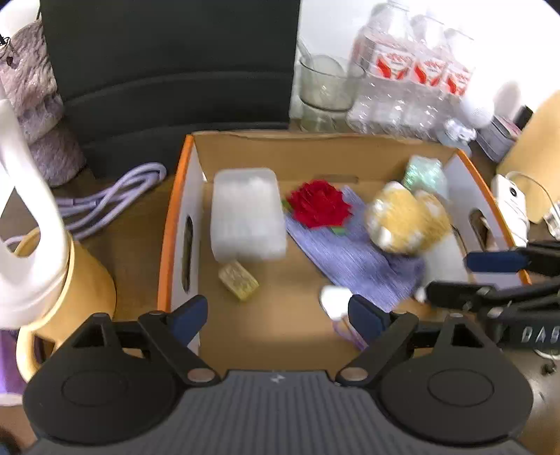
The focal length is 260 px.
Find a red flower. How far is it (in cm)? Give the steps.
Position in the image: (320, 203)
Opposite edges: (302, 183), (333, 227)
Size in pixels = √((333 - 302)² + (227 - 183)²) = 54 px
Real size ≈ 5.2 cm
Distance = focal length · real size / size in pixels = 260 · 5.2 / 54 = 25.0 cm
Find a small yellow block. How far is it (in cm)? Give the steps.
Position in the image: (239, 280)
Opposite edges: (223, 265), (252, 294)
Size in pixels = √((252 - 223)² + (294 - 265)²) = 41 px
Real size ≈ 3.6 cm
Distance = focal length · real size / size in pixels = 260 · 3.6 / 41 = 22.8 cm
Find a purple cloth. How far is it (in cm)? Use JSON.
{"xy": [357, 259], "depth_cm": 23.1}
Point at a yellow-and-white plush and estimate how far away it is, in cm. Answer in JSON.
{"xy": [406, 221], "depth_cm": 20.1}
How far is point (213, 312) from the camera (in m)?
0.21
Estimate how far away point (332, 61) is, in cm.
30.0
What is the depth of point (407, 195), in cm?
20.6
